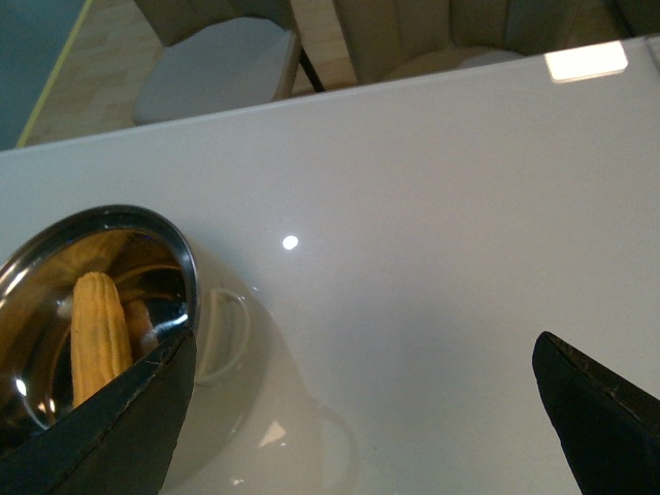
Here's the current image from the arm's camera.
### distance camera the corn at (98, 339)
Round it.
Roughly 14 in

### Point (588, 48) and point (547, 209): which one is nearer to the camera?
Point (547, 209)

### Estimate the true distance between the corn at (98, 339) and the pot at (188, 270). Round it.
Roughly 5 in

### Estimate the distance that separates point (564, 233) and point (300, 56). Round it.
Roughly 41 in

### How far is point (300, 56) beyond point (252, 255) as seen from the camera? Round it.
Roughly 29 in

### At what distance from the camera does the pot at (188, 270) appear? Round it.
Roughly 13 in

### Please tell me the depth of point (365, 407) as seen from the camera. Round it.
Roughly 15 in

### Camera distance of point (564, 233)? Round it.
Roughly 17 in

